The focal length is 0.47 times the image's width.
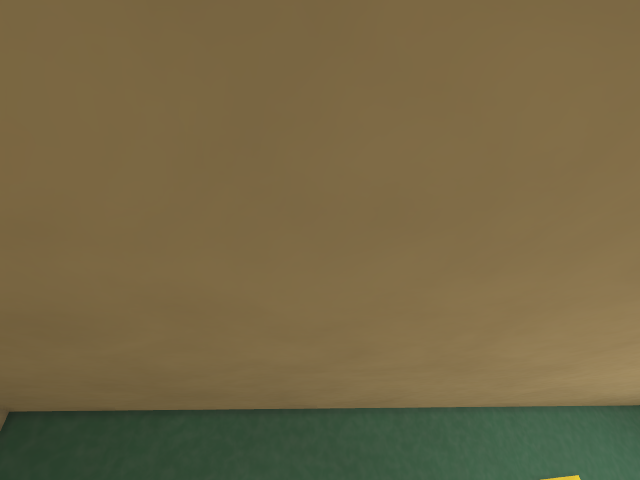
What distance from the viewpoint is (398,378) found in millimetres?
1075

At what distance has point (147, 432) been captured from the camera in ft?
4.382

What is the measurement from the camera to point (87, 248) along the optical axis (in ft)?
1.150

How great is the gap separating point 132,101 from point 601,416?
339.2 centimetres

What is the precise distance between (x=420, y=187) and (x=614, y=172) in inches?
7.12

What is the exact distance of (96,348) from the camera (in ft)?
2.102

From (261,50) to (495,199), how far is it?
0.258 metres

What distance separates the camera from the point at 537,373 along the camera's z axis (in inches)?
44.68

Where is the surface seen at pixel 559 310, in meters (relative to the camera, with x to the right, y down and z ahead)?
(0.455, 0.134, 0.598)

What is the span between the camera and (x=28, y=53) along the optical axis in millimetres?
185

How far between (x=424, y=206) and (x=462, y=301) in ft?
0.951

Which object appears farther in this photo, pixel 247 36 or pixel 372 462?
pixel 372 462

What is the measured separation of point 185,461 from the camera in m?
1.329

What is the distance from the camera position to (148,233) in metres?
0.334

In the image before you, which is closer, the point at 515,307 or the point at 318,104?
the point at 318,104

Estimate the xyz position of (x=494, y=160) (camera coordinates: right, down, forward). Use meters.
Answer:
(0.152, -0.069, 0.274)

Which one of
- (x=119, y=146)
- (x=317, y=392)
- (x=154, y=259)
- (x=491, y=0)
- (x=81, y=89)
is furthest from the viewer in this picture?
(x=317, y=392)

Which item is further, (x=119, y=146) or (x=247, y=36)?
(x=119, y=146)

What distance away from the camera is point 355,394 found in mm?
1317

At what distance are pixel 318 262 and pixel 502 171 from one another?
0.734 ft

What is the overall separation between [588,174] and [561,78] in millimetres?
127

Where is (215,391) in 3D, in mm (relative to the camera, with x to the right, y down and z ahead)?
(-365, 529, 1097)

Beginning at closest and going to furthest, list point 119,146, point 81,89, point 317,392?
point 81,89
point 119,146
point 317,392
